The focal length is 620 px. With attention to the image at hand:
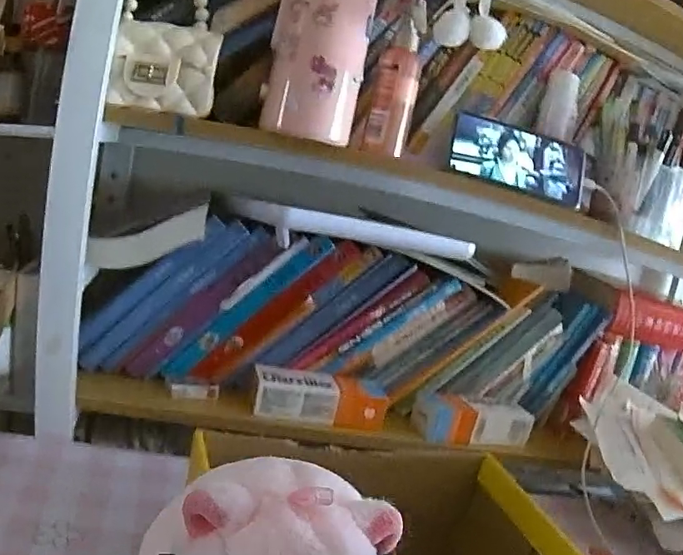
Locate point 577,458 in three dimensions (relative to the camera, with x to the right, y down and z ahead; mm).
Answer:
(304, 216, 727)

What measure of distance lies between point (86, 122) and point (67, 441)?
1.025 feet

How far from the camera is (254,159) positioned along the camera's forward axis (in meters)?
0.684

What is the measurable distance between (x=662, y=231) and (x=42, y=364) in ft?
2.260

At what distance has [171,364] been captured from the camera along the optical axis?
664mm

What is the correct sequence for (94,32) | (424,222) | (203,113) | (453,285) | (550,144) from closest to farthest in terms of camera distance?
(94,32), (203,113), (550,144), (453,285), (424,222)

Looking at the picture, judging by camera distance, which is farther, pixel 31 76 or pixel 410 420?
pixel 410 420

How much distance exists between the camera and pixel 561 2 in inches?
27.05

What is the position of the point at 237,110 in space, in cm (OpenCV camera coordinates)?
(-10.0, -17.2, 60.8)

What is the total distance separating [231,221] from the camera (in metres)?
0.669

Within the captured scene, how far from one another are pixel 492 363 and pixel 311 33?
1.447ft

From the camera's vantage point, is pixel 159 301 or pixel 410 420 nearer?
pixel 159 301

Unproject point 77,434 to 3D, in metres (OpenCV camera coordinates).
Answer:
(-0.283, 0.161, 0.606)

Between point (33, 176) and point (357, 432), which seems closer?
point (357, 432)

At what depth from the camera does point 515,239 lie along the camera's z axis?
0.869m

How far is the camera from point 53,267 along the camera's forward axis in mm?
534

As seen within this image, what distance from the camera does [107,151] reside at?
78.1 centimetres

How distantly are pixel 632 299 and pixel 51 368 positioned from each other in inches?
28.98

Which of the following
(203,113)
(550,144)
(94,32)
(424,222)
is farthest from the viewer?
(424,222)

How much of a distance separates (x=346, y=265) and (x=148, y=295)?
0.217 metres

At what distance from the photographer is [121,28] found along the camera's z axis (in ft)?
1.721

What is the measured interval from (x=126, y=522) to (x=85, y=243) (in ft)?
0.851

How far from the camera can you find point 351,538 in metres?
0.119
